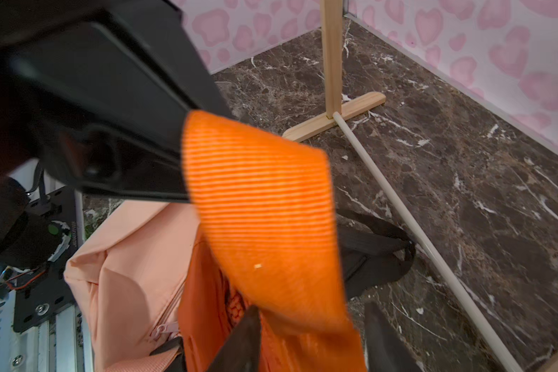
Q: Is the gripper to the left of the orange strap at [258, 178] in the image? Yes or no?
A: No
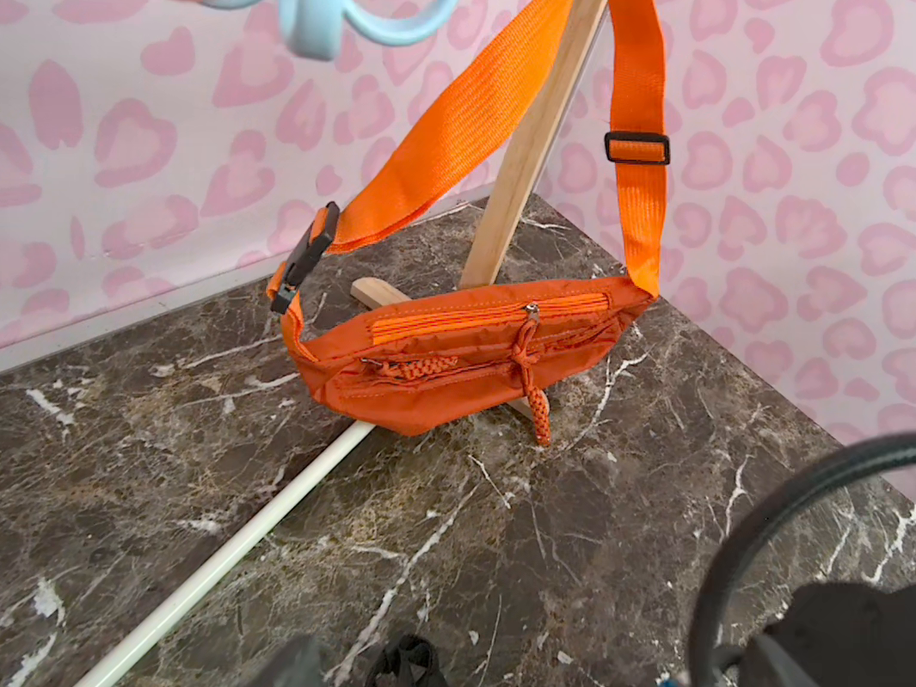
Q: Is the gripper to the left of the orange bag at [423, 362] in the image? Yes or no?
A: No
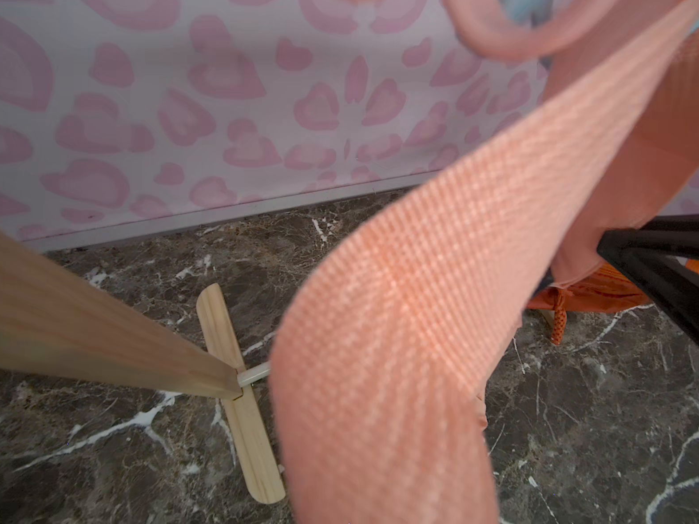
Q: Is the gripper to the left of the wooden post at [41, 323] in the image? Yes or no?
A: No
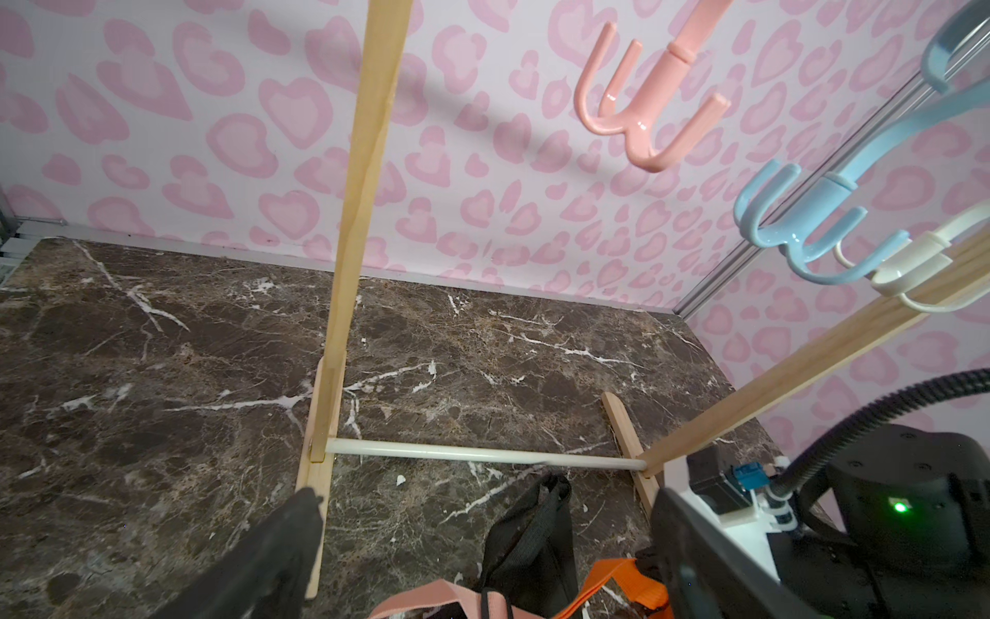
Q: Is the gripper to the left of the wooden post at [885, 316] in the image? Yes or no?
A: Yes
